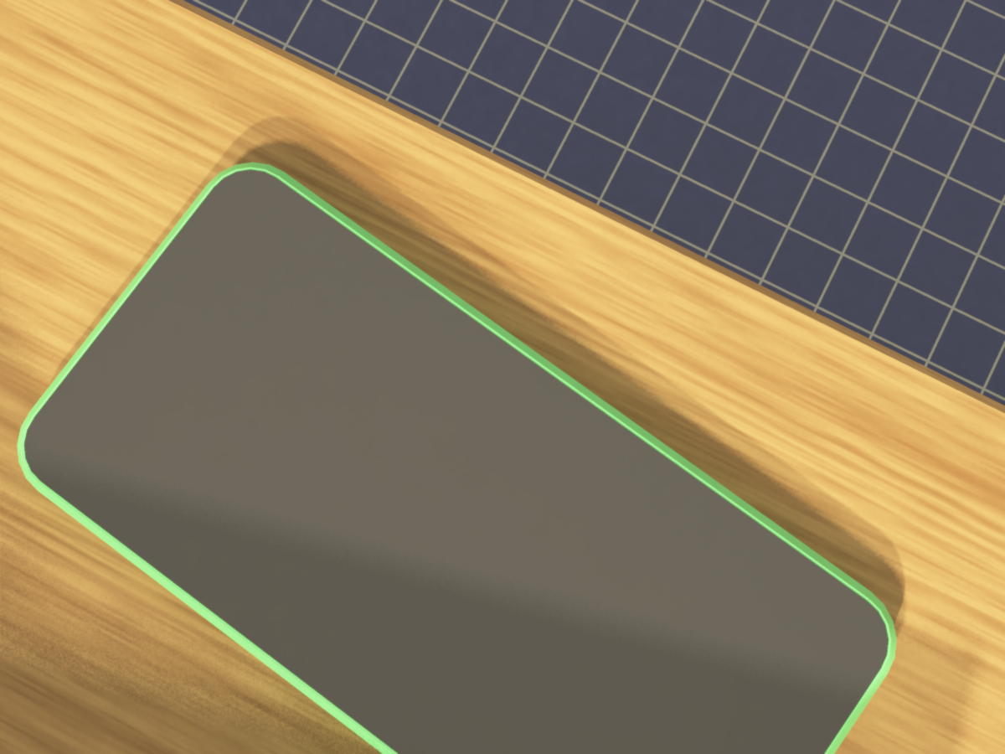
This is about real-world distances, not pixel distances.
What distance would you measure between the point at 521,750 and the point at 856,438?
0.284 ft

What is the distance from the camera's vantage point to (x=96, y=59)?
223 millimetres

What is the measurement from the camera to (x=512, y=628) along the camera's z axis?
20.0 centimetres

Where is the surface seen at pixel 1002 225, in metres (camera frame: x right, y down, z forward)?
(0.451, -0.137, 0.992)

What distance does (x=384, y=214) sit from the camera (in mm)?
218

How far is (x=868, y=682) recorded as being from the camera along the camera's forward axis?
0.649 ft

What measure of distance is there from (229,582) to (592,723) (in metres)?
0.071

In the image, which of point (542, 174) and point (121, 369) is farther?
point (542, 174)

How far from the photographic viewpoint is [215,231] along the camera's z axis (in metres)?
0.210

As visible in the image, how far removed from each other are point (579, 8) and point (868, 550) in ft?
2.937

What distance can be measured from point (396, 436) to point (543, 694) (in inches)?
2.13

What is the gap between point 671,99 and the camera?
1.010 metres

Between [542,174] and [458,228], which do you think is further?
[542,174]

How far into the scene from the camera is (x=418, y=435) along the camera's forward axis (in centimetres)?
20.4

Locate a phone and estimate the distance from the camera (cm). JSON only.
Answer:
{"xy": [432, 508], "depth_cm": 20.3}

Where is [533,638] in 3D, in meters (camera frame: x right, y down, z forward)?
(0.006, 0.048, 0.199)

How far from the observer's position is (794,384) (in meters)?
0.213
